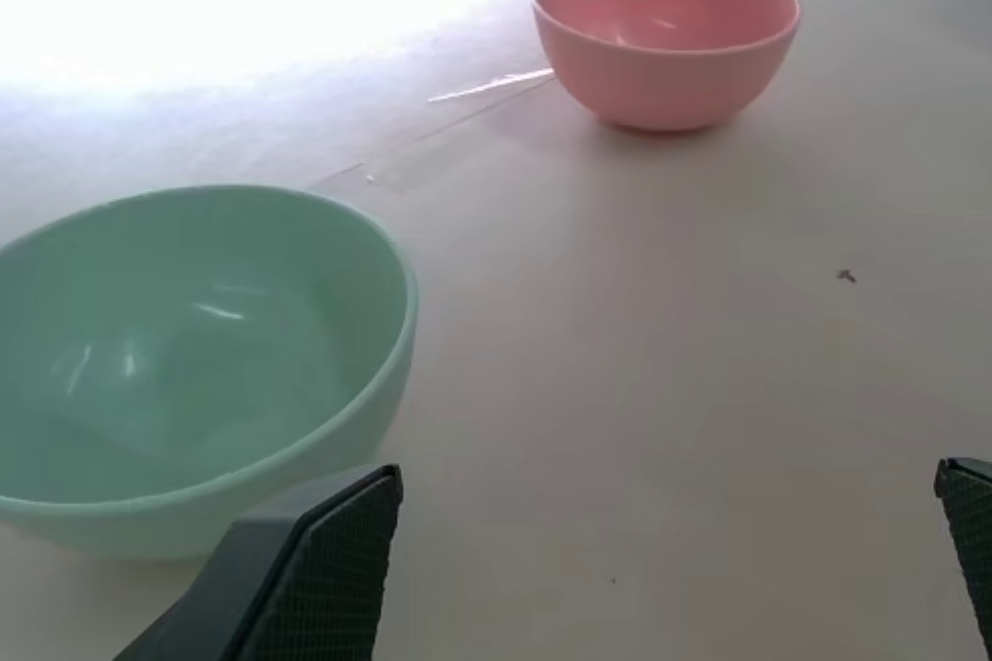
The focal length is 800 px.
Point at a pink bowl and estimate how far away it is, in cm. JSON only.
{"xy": [609, 23], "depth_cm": 40.8}
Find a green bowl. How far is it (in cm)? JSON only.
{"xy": [176, 355], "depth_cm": 25.0}
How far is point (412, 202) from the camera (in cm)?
33.9
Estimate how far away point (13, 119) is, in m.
0.374
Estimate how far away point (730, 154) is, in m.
0.374
